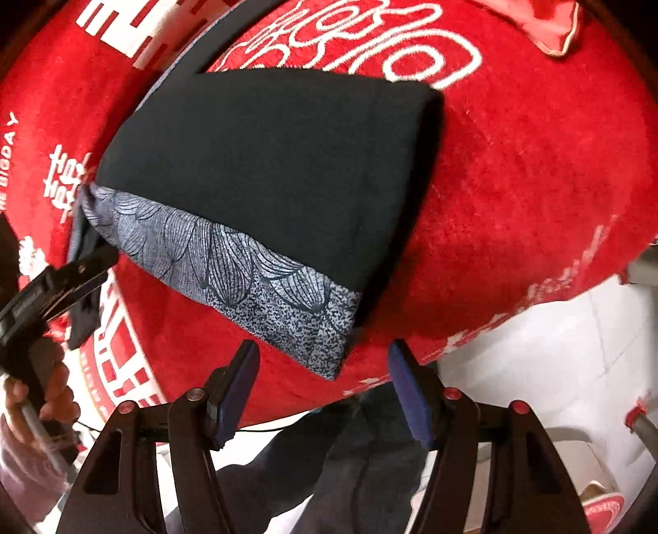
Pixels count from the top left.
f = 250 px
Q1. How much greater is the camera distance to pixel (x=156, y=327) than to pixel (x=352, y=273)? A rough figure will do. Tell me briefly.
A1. My estimate is 3 in.

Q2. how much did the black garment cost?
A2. Can't tell the price of the black garment from the photo.

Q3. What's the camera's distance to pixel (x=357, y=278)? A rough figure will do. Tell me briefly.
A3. Roughly 5 in from the viewpoint.

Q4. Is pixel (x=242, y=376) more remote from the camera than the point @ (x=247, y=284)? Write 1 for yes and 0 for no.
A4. 0

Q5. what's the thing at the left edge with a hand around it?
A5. It's a black handheld device with a grip, held in someone's hand.

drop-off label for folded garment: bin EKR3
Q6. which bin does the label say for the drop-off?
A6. The label says bin EKR3.

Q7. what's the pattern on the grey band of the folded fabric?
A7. scalloped, leaf-like line shapes with fine speckling

